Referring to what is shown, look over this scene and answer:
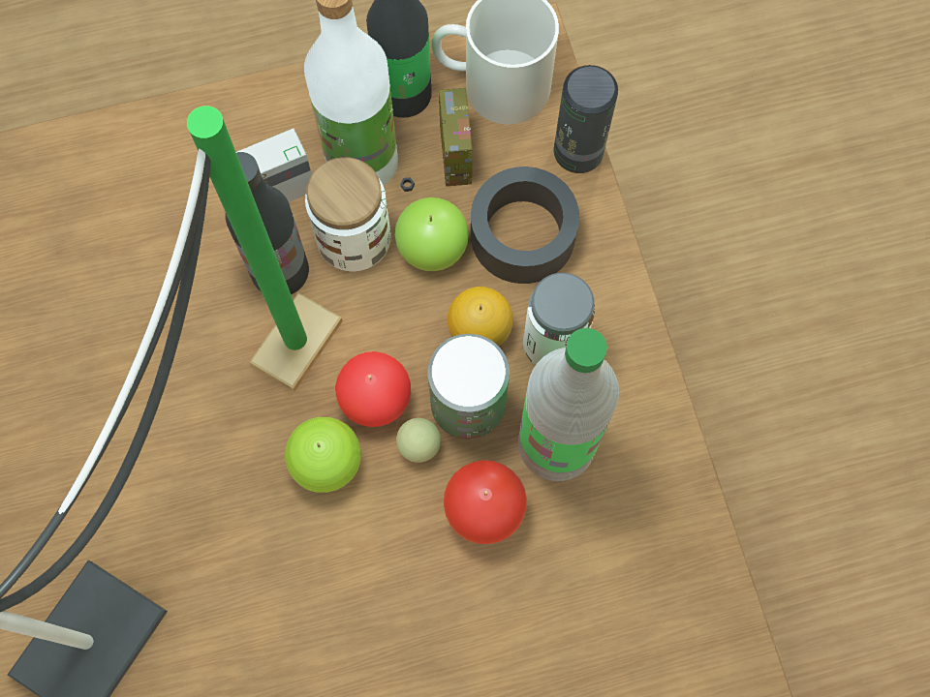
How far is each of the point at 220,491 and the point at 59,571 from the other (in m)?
0.236

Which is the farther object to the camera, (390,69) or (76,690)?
(390,69)

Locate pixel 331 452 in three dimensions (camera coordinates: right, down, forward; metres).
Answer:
(-0.123, 0.096, 1.108)

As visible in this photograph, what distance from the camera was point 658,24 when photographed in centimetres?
234.3

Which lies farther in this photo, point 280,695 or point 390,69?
point 390,69

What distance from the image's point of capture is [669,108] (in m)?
2.286

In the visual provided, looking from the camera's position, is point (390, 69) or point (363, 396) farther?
point (390, 69)

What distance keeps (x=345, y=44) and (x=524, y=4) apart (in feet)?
0.876

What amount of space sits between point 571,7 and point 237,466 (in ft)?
4.870

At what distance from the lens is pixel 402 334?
1.212m

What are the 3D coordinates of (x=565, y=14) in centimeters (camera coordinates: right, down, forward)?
(19.6, -65.4, 235.0)

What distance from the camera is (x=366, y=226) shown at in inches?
44.94

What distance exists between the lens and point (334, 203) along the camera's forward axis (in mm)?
1129

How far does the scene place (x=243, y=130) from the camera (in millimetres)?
1283

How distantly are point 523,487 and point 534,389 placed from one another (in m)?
0.159

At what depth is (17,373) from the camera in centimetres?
119.9

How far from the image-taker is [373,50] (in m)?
1.072
